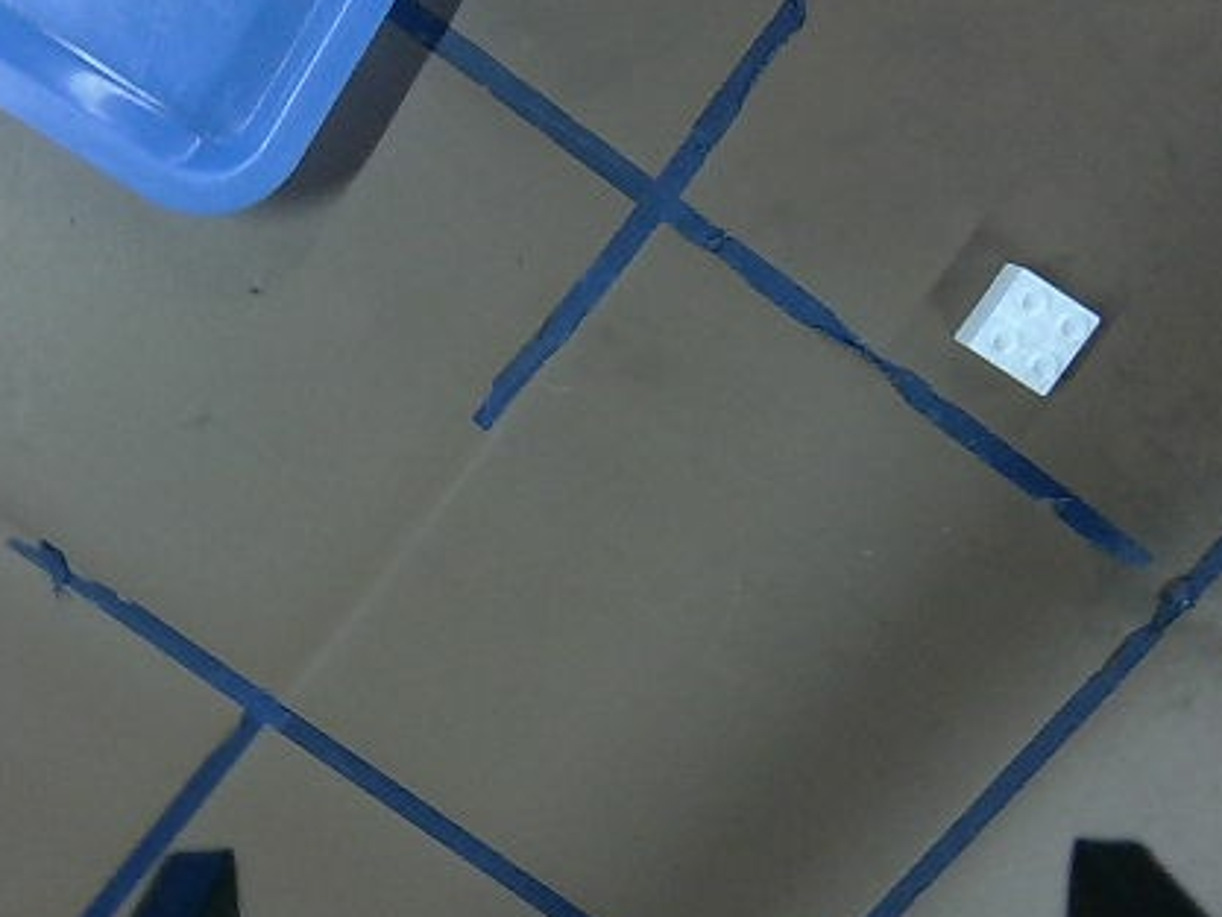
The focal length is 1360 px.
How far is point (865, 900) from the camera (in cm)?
52.3
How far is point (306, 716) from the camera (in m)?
0.52
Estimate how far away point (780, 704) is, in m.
0.51
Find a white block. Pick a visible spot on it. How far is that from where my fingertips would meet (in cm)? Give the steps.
Where the fingertips would meet: pixel (645, 877), depth: about 16.0 cm
White block: pixel (1030, 329), depth: about 45.2 cm
Forward = object depth - fingertip depth = 45.2 - 16.0 = 29.2 cm
Right of the fingertips: about 14.9 cm
Down from the fingertips: about -7.7 cm
Distance = sqrt(forward^2 + right^2 + down^2) = sqrt(29.2^2 + 14.9^2 + (-7.7)^2) = 33.7 cm
